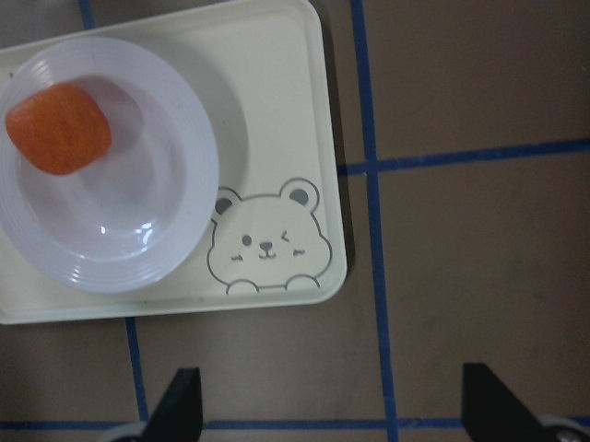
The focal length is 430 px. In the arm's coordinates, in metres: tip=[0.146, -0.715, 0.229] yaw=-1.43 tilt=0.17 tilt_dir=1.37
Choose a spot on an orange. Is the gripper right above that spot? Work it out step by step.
Orange: at (58, 128)
Going straight down, the gripper lands at: (351, 271)
Gap right in the picture ≈ -0.222 m
Gap up in the picture ≈ 0.123 m
Picture right, in the arm's axes = (cos(yaw), sin(yaw)) = (cos(-1.43), sin(-1.43)) = (0.140, -0.990)
Picture up, in the arm's axes = (-sin(yaw), cos(yaw)) = (0.990, 0.140)
Move = gap right × picture right + gap up × picture up = -0.222 × (0.140, -0.990) + 0.123 × (0.990, 0.140) = (0.091, 0.237) m
Goal = tip + move = (0.146, -0.715) + (0.091, 0.237) = (0.237, -0.478) m
Length of the move = √(0.091² + 0.237²) = 0.254 m
Lined up (within 0.02 m)? 0.254 ≥ 0.02, so no
